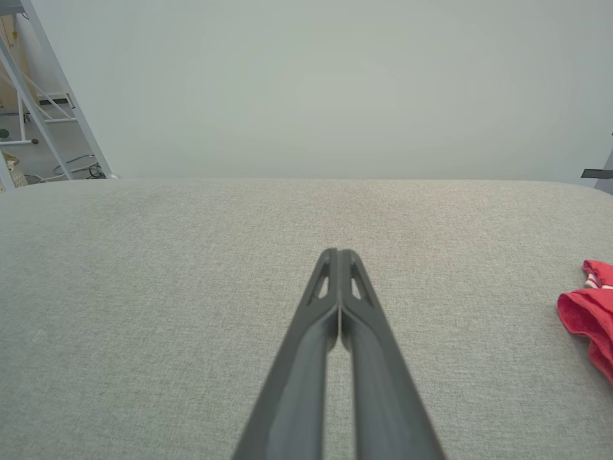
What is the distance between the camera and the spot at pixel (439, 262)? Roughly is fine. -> It's roughly 31 centimetres from the lens.
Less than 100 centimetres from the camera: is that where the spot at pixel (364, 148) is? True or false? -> true
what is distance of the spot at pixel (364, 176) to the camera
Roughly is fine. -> It's 71 centimetres away.
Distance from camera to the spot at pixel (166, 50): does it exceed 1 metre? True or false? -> false
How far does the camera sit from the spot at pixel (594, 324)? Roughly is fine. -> Looks like 22 centimetres.
